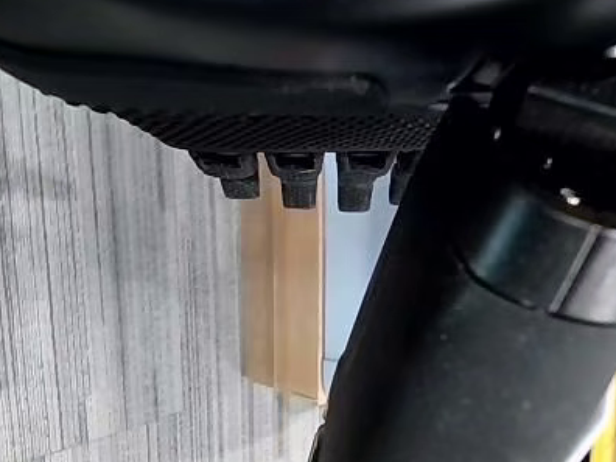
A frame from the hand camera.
Of pixel column 47, row 353 and pixel column 551, row 372, the one in front from the camera's view is pixel column 551, row 372.
Of pixel column 500, row 444 and pixel column 229, row 227, the one sitting further away is pixel column 229, row 227.
Pixel column 176, row 310 has a depth from the camera of 702 mm.
